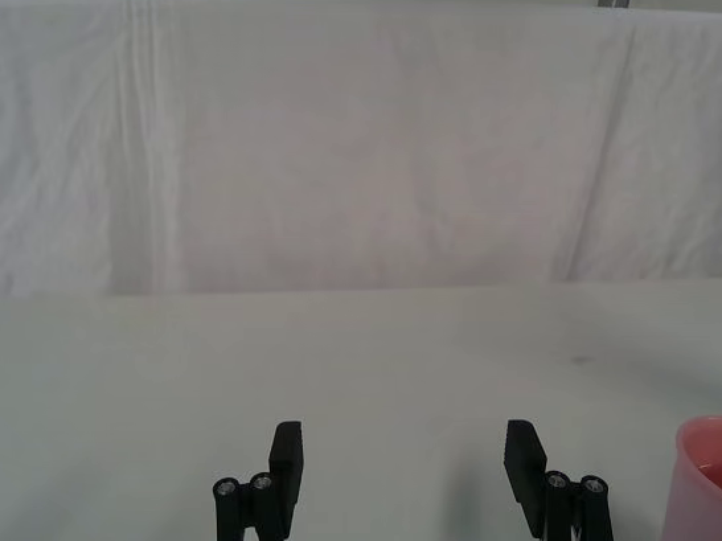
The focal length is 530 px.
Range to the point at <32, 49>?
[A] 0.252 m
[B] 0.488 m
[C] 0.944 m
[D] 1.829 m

B

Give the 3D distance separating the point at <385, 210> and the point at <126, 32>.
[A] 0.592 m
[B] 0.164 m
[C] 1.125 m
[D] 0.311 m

D

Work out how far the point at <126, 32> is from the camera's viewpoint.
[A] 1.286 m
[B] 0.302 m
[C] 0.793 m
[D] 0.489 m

D

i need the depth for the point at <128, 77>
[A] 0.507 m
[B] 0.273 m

A

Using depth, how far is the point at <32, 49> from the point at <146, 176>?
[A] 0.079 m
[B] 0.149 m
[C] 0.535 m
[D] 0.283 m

B

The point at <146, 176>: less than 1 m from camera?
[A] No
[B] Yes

B

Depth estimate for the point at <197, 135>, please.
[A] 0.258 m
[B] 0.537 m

B

